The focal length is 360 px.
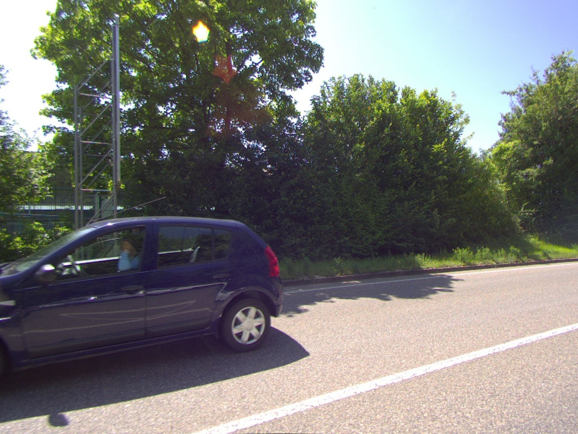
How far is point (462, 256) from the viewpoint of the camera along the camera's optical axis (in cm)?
1181

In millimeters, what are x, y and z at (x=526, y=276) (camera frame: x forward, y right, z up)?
(8896, 5862, -1408)

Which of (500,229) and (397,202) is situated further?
(500,229)

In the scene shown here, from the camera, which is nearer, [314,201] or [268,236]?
[268,236]

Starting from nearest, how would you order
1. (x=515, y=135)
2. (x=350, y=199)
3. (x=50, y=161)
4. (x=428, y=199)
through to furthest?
1. (x=50, y=161)
2. (x=350, y=199)
3. (x=428, y=199)
4. (x=515, y=135)

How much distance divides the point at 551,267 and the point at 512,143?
1303 cm

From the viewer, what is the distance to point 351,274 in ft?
29.7

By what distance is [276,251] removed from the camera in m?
4.36

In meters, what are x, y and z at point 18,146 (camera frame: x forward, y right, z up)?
(9.94, -7.67, 1.92)

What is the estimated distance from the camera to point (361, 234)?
13254 mm

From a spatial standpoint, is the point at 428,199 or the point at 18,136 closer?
the point at 18,136

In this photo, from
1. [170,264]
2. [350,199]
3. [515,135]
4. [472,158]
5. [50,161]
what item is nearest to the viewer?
[170,264]

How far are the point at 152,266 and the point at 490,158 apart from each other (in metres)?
20.0

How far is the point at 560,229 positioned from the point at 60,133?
84.6 ft

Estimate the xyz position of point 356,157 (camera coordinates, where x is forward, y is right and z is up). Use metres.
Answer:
(13.64, 2.55, 2.19)

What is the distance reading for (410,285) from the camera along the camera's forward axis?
7615 millimetres

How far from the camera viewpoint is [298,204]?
12699 mm

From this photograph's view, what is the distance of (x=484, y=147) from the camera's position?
22.4m

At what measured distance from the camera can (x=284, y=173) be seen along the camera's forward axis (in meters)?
12.5

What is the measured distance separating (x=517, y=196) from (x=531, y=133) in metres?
3.76

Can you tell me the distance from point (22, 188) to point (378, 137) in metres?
12.5

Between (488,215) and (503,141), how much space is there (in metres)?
6.17

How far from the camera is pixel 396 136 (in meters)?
14.9
